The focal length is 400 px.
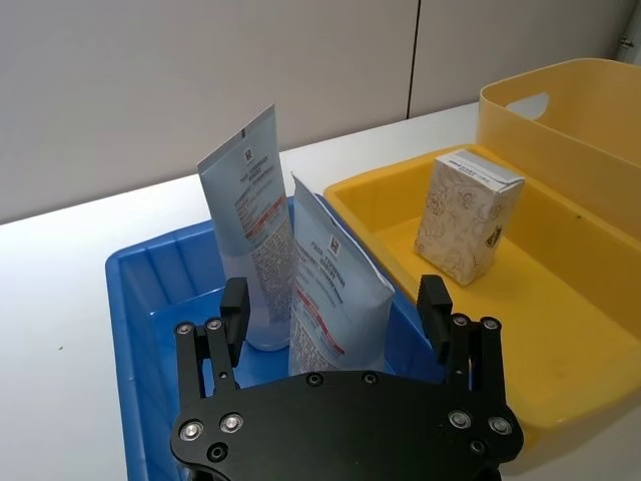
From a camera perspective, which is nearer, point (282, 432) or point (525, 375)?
point (282, 432)

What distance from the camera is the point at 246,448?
0.098 metres

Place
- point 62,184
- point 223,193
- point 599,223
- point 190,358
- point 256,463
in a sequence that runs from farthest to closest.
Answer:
point 62,184
point 599,223
point 223,193
point 190,358
point 256,463

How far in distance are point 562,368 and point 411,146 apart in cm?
34.4

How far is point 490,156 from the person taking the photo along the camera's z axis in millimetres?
375

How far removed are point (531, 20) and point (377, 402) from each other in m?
0.701

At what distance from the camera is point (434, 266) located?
1.173 ft

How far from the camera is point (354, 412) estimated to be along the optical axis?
0.349ft

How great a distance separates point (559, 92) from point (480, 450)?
0.490m

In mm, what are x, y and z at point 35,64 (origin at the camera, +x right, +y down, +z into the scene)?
(-257, -159, 352)

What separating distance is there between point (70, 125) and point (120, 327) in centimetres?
26.5

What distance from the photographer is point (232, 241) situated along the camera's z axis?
0.198m

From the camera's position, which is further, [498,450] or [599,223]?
[599,223]

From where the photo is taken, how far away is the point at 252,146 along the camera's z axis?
0.197 metres

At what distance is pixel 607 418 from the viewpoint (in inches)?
10.16

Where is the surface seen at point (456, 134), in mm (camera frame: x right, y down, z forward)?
(197, -154, 568)

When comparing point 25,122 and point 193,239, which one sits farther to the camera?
point 25,122

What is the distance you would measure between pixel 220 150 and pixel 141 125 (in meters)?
0.305

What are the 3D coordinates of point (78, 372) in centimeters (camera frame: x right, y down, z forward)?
(-17.9, 9.7, 28.9)

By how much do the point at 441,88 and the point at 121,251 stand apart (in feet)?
1.702

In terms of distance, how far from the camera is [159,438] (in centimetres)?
21.7

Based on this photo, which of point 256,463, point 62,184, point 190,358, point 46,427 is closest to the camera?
point 256,463

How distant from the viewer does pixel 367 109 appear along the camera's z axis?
0.564m
